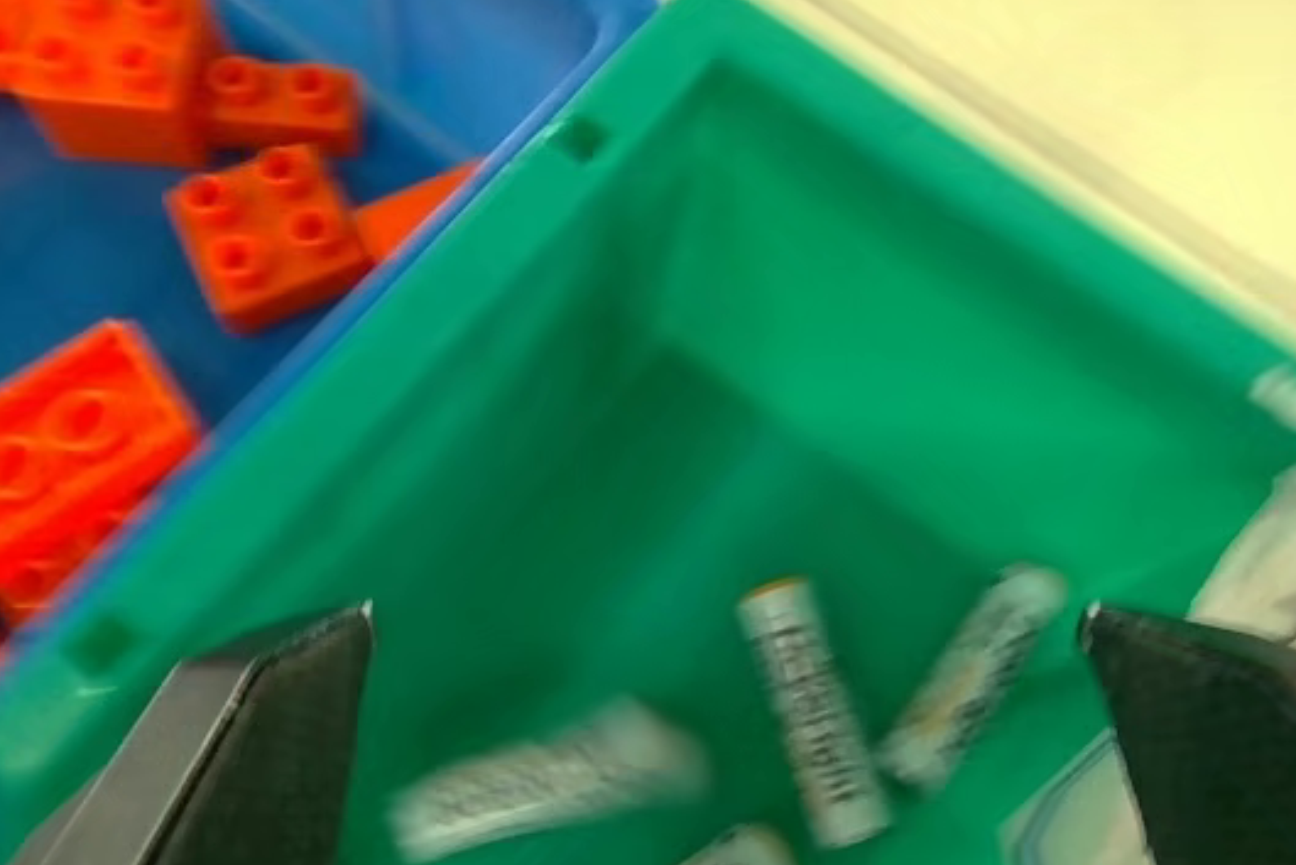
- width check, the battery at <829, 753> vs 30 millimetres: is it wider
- No.
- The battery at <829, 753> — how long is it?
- 51 millimetres.
